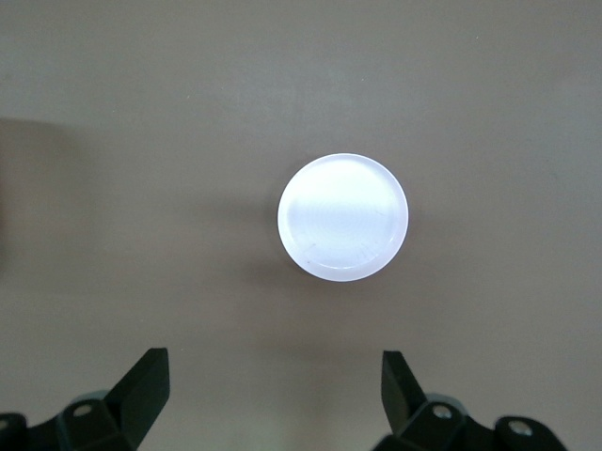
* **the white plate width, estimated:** 19 centimeters
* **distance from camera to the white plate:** 52 centimeters
